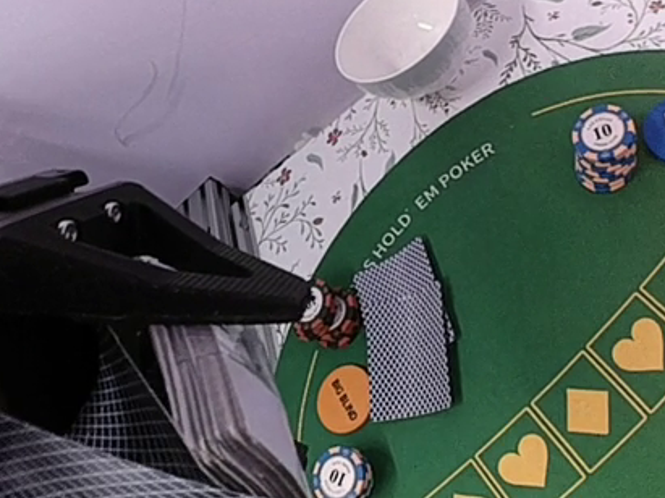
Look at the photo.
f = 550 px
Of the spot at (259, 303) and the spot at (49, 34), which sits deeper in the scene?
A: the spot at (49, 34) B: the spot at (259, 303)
A
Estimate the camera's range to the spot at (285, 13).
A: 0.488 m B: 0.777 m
A
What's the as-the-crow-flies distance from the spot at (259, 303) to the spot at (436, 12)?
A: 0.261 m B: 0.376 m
B
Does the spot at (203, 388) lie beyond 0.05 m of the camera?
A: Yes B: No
A
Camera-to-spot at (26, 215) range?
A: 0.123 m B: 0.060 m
A
